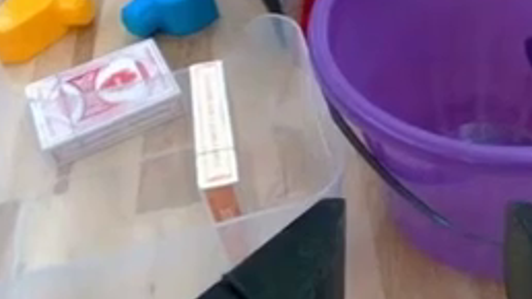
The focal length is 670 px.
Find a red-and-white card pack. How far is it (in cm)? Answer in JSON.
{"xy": [108, 97], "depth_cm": 43.7}
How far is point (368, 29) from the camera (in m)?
0.331
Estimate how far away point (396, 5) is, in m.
0.344
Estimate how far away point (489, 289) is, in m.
0.342
